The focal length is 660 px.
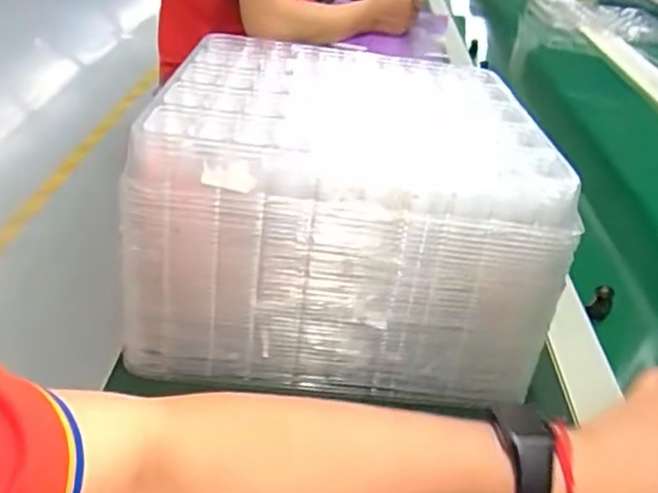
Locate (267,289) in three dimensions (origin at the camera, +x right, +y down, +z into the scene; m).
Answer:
(-0.036, 0.025, 0.388)

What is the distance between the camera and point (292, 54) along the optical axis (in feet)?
1.773

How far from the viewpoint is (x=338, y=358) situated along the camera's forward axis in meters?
0.414

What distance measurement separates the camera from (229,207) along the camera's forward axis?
359 millimetres

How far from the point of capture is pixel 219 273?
0.381 meters

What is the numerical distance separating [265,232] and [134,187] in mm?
74

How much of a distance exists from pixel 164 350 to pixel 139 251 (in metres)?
0.071

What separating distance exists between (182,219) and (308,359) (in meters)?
0.120

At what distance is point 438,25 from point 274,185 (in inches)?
44.18

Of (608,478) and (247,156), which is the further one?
(247,156)

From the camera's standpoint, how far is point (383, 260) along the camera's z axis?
0.380 metres

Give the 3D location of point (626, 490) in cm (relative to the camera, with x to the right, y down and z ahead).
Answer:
(14.0, 11.5, 31.3)

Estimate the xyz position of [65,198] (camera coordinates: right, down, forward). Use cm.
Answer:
(-69.5, -12.6, 175.5)

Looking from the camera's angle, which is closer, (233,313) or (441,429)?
(441,429)

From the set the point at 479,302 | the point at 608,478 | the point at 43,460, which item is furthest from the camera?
the point at 479,302

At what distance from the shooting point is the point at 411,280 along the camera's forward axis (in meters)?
0.387

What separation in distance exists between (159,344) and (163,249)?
0.070 meters

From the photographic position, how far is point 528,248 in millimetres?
374

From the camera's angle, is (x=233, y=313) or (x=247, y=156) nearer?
(x=247, y=156)

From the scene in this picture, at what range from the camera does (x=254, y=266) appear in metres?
0.379

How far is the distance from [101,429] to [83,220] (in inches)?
61.23

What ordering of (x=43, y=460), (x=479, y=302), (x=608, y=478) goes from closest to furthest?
(x=43, y=460) → (x=608, y=478) → (x=479, y=302)

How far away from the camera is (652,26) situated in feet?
4.831
